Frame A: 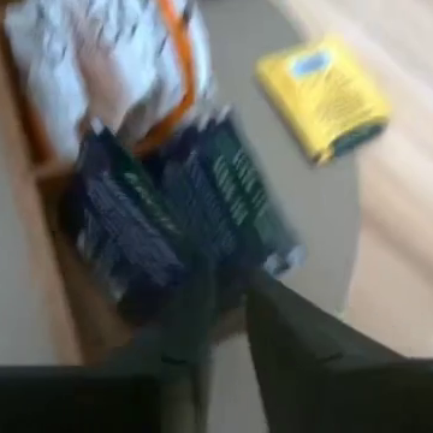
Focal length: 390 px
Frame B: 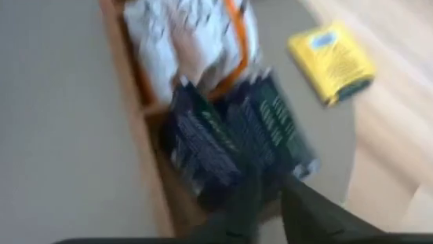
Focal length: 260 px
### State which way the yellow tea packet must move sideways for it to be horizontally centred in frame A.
left

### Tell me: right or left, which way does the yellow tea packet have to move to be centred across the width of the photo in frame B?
left

